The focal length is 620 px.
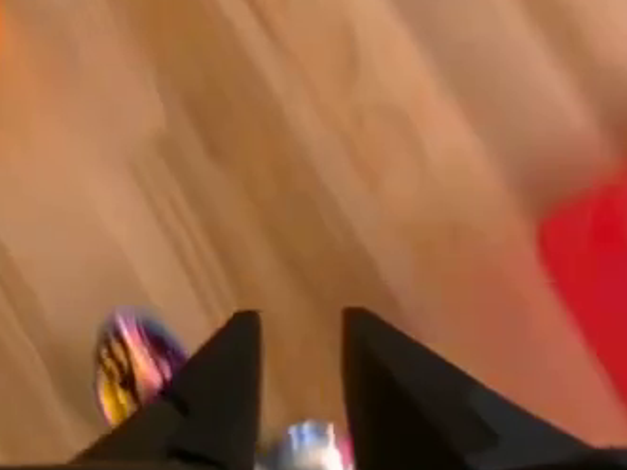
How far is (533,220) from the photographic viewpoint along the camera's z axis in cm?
23.7

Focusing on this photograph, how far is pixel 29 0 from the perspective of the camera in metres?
0.212

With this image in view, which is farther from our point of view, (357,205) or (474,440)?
(357,205)

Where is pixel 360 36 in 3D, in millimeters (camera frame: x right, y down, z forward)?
(17, -73, 231)

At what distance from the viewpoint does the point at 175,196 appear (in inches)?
8.54

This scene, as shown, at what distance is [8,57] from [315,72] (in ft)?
0.366

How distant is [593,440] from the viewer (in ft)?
0.775

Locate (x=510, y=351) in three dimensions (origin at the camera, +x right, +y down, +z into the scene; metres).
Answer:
(0.071, 0.042, 0.233)

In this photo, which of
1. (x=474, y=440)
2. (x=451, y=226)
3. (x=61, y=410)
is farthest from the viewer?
(x=451, y=226)

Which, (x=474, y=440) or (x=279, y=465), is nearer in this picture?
(x=474, y=440)

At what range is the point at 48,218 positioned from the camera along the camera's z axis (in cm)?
20.9

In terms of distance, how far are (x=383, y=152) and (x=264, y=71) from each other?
0.053 metres

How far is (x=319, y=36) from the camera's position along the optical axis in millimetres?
228

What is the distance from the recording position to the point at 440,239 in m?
0.232

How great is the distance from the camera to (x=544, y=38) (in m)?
0.242

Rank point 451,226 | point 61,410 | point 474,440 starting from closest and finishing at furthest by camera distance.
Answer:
point 474,440
point 61,410
point 451,226

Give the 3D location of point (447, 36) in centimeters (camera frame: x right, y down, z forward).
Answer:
(4.9, -7.4, 23.6)

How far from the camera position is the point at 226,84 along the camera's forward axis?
8.74 inches

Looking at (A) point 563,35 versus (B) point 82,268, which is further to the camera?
(A) point 563,35

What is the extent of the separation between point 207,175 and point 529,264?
122 millimetres

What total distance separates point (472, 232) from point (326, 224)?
54 mm

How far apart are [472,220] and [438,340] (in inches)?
1.79

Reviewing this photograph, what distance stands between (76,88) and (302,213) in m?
0.093
